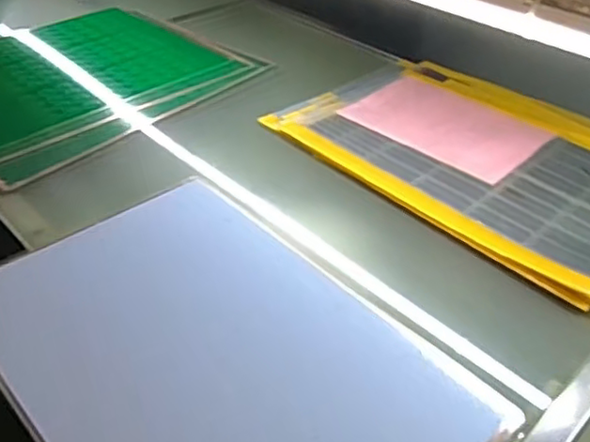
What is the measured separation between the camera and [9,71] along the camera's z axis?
1.410 m

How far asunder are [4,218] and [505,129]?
0.754 m

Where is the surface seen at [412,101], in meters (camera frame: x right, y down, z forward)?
(0.207, -0.213, 1.119)

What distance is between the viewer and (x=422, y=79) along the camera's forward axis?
3.863 feet

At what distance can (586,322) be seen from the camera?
2.465 ft

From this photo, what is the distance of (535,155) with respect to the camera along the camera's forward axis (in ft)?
3.176

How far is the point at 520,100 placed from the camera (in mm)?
1126

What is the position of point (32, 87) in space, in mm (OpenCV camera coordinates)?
(-580, -300, 1418)

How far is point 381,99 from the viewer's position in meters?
1.121

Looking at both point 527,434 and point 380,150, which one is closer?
point 527,434

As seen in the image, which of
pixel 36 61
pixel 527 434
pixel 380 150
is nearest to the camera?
pixel 527 434

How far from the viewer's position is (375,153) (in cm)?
98.1

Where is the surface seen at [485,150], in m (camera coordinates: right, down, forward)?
(0.292, -0.111, 0.985)

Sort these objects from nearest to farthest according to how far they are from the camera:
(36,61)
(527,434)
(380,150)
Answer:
(527,434) < (380,150) < (36,61)

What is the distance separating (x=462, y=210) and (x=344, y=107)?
1.044ft

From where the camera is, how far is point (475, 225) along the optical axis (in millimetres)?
832

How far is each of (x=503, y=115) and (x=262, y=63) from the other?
44.8 cm

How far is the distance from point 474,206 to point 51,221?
55.7 cm

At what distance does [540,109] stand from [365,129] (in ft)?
1.081

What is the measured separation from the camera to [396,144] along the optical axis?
998 mm

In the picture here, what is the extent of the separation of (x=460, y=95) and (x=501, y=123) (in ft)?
0.378
